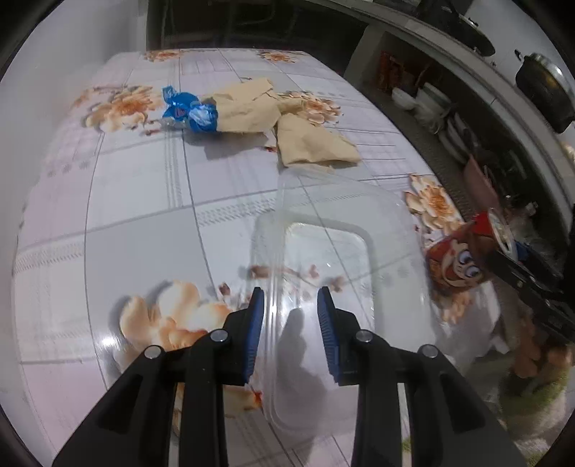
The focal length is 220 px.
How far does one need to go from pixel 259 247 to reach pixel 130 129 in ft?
0.69

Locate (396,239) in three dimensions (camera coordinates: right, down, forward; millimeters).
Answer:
(110, -3, 205)

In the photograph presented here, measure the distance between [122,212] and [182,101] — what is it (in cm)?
12.7

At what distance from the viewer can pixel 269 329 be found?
0.14 m

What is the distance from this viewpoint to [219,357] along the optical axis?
0.223 ft

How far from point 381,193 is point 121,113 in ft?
1.13

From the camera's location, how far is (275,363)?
5.02 inches

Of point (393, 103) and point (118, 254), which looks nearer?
point (118, 254)

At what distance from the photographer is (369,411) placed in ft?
0.14

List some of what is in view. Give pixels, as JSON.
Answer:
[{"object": "clear plastic tray", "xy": [327, 252]}]

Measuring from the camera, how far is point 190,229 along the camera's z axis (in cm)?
15.3

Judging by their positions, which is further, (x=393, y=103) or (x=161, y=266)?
(x=393, y=103)

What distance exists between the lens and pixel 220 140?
0.20 m

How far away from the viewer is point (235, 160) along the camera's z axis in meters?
0.20

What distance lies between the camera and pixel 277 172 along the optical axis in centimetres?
20.2

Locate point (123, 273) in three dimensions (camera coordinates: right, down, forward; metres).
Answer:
(-0.116, 0.022, 0.123)

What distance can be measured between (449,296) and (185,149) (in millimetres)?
320

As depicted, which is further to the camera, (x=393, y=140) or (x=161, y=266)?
(x=393, y=140)
